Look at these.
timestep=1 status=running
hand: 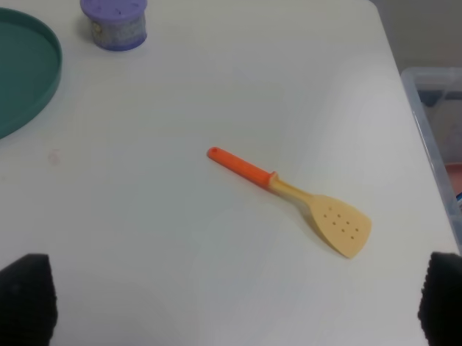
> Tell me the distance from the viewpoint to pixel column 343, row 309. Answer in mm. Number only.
365
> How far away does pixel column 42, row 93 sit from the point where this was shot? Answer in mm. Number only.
488
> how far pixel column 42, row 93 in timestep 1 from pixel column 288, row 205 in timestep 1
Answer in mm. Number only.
292
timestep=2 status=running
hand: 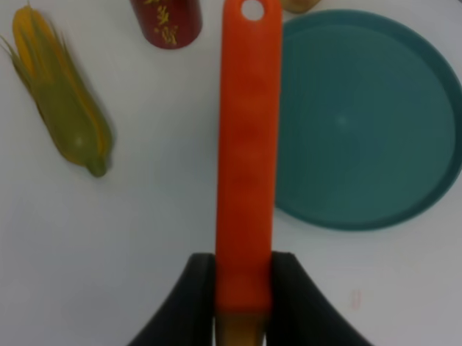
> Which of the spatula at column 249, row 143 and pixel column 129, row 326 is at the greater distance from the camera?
pixel column 129, row 326
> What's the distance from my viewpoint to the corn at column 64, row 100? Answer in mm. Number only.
389
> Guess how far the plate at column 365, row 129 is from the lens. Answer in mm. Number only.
417
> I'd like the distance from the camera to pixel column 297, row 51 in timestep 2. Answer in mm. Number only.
441
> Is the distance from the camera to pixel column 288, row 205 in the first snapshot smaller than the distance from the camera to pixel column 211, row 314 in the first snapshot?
nope
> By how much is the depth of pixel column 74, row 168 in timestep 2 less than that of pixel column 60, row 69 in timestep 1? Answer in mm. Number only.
83
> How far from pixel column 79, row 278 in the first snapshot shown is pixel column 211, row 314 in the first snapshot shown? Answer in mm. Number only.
115
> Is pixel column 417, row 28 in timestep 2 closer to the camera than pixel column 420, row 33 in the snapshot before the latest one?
yep
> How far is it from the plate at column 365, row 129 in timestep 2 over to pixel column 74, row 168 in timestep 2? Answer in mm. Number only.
273
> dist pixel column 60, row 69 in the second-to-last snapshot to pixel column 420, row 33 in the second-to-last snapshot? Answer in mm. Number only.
533
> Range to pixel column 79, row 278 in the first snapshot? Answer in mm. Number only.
372
